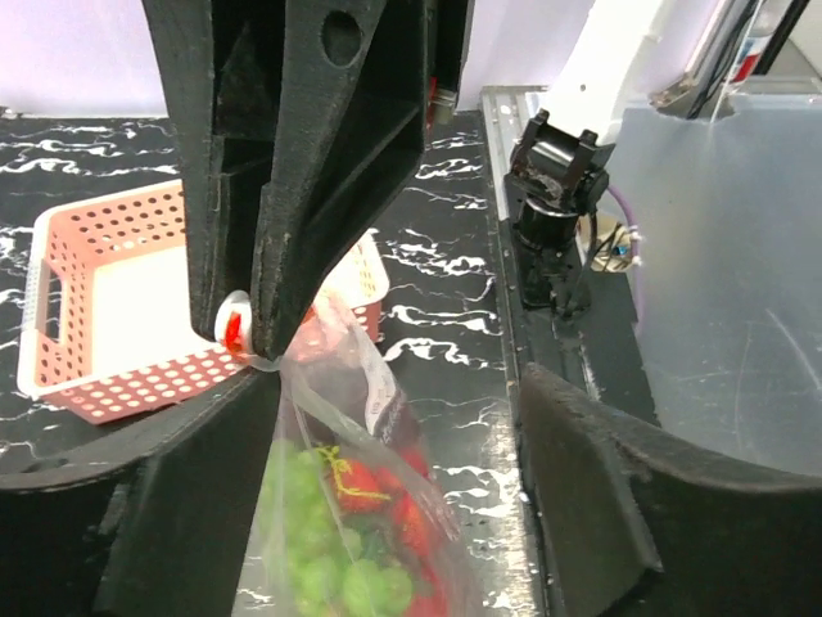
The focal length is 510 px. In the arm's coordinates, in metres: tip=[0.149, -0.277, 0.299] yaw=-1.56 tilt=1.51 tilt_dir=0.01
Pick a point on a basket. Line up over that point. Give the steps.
Basket: at (112, 350)
Going straight down, the gripper lands at: (400, 561)
Offset right in the picture ≈ -0.280 m
Offset up in the picture ≈ 0.181 m
Picture right, in the arm's axes = (cos(yaw), sin(yaw)) = (cos(-1.56), sin(-1.56)) = (0.011, -1.000)
Picture up, in the arm's axes = (-sin(yaw), cos(yaw)) = (1.000, 0.011)
Move = offset right · picture right + offset up · picture up = -0.280 · (0.011, -1.000) + 0.181 · (1.000, 0.011) = (0.178, 0.282) m
Goal = tip + move = (0.149, -0.277) + (0.178, 0.282) = (0.327, 0.005) m
Length of the move = √(0.178² + 0.282²) = 0.333 m
Already lined up (within 0.02 m)? 0.333 ≥ 0.02, so no
